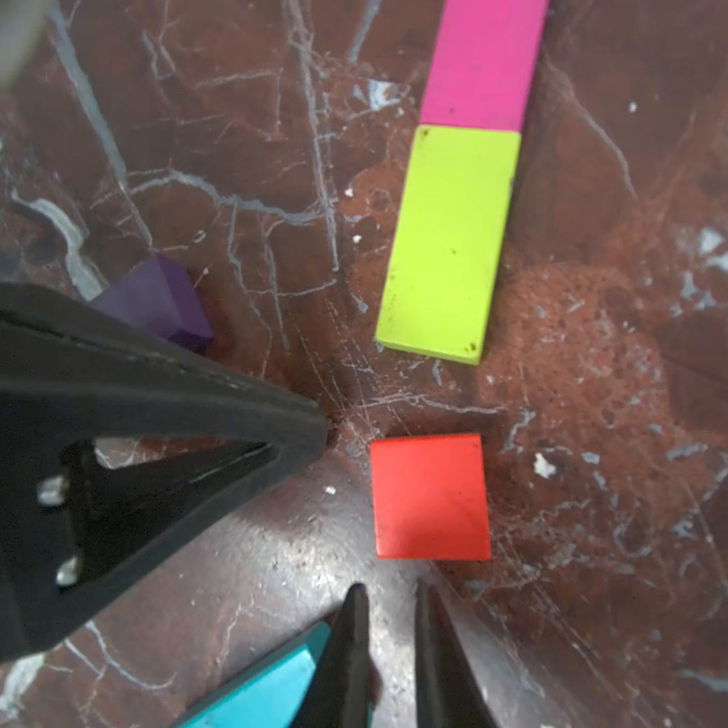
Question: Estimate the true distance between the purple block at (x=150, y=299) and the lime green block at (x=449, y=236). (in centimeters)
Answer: approximately 9.8 centimetres

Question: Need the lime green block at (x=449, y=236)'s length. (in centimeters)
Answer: approximately 6.0 centimetres

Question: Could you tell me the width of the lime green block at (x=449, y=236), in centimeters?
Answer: approximately 2.9 centimetres

